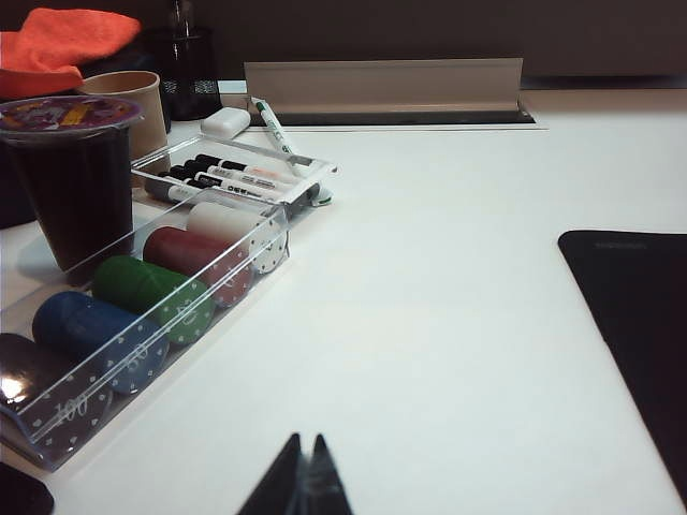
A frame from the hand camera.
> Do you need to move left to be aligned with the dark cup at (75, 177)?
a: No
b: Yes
b
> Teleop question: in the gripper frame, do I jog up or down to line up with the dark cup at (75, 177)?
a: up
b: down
b
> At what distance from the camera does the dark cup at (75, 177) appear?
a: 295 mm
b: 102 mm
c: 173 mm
a
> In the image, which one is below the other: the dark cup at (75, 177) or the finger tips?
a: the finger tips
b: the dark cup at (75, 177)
a
